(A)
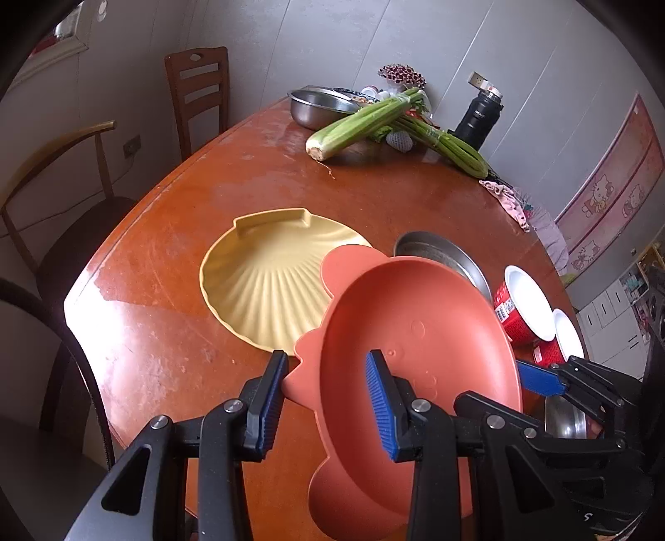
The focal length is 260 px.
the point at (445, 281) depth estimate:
160 mm
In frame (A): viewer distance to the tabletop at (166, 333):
162 mm
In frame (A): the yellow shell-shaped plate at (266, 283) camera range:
207 mm
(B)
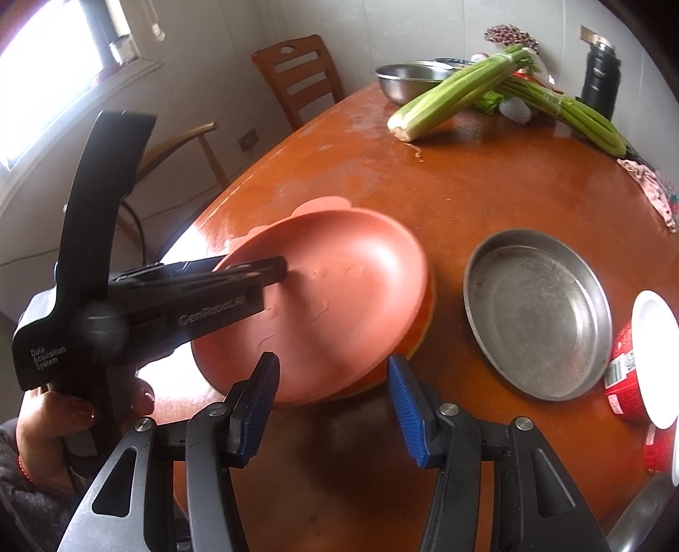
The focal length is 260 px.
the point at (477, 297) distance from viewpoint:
169 mm
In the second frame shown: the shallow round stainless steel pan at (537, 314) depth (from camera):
154 mm
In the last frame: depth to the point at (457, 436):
62 mm
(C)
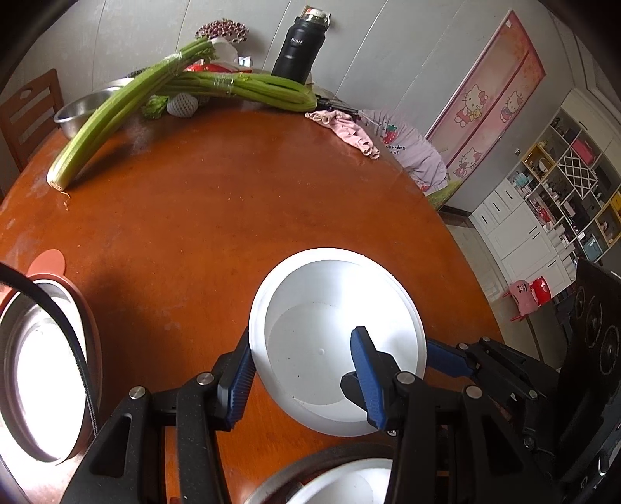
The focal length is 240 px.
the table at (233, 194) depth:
266 mm
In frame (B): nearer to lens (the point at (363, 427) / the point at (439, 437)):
the point at (439, 437)
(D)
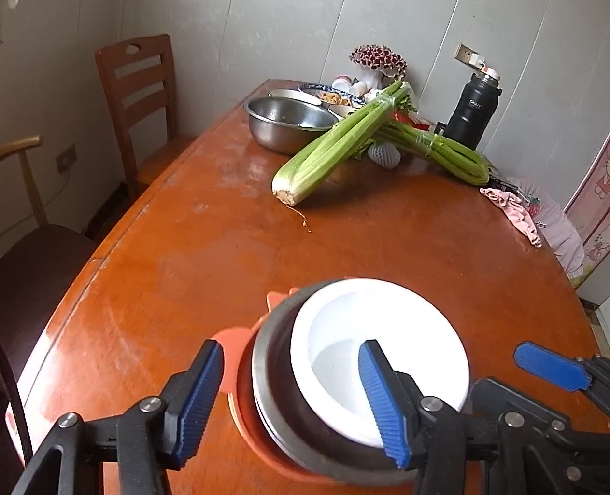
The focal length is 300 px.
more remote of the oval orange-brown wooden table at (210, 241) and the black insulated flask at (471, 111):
the black insulated flask
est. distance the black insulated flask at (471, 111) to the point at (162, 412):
831 mm
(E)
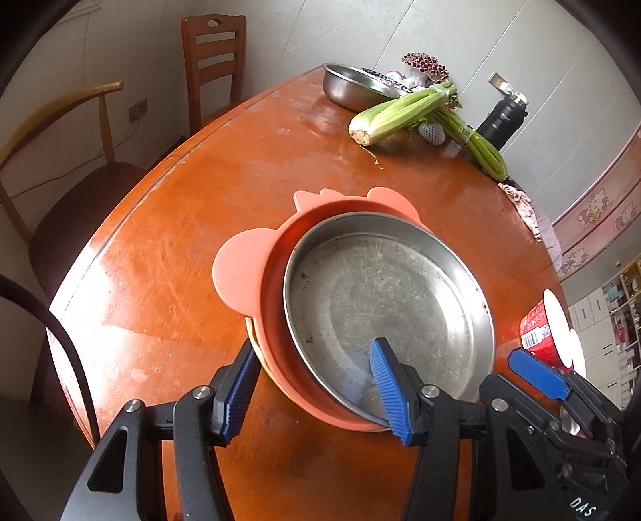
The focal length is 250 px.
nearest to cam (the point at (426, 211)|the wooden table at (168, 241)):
the wooden table at (168, 241)
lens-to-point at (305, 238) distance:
128 mm
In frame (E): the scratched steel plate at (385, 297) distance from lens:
146 mm
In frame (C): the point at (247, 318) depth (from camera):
192 mm
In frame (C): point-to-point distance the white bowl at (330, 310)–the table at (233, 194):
187 mm
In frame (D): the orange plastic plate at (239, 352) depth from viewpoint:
179 mm
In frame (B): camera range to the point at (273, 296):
182 mm
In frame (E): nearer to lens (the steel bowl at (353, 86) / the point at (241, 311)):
the point at (241, 311)
